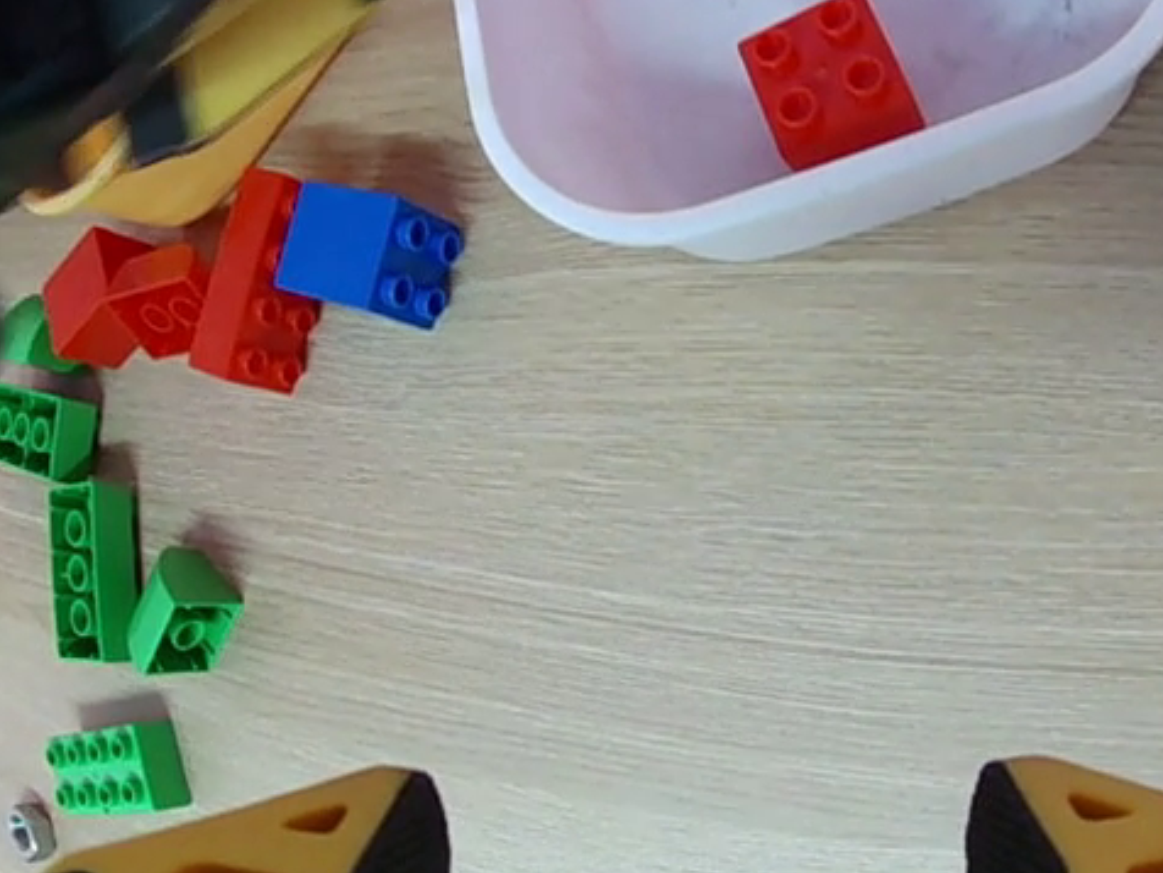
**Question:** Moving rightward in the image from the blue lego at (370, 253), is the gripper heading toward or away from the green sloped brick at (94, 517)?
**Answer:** Away from.

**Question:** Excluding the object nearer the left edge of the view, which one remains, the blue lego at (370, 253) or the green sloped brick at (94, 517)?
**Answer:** The blue lego.

